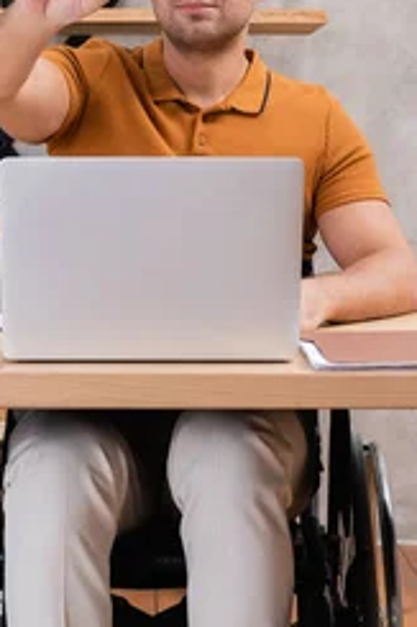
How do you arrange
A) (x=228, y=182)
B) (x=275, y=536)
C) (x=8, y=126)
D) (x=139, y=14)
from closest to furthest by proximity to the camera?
(x=228, y=182) < (x=275, y=536) < (x=8, y=126) < (x=139, y=14)

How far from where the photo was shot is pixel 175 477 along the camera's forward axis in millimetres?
1673

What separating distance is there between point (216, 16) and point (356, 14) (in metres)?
1.42

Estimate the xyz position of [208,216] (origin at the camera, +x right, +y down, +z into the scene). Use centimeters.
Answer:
(0, -9, 136)

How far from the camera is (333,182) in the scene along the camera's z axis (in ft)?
6.95

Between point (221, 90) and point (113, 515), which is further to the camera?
point (221, 90)

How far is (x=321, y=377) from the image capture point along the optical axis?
1362mm

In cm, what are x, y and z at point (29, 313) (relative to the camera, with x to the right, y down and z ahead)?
(-16, 0, 139)

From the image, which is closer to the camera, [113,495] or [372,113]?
[113,495]

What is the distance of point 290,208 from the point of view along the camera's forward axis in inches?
54.1

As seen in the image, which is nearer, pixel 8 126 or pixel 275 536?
pixel 275 536

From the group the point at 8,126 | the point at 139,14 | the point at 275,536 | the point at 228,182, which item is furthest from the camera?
the point at 139,14

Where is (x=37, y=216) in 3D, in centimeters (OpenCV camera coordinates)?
(-15, -9, 137)

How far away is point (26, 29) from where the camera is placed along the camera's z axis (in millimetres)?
1879

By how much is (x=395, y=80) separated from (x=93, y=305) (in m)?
2.21

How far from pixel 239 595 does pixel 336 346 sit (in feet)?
0.94

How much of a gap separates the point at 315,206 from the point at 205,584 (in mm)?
695

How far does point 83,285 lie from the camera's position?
1.38 m

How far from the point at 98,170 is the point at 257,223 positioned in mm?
148

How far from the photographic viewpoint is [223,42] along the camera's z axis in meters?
2.10

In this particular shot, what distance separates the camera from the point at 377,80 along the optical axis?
11.4 ft

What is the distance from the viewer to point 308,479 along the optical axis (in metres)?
1.84

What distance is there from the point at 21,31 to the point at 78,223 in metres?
0.60
